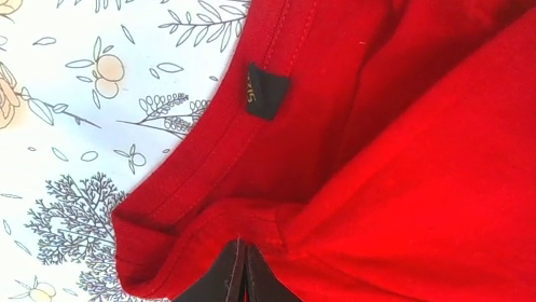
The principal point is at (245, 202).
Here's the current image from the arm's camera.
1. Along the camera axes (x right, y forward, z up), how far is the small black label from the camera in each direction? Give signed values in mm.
(8, 154, 42)
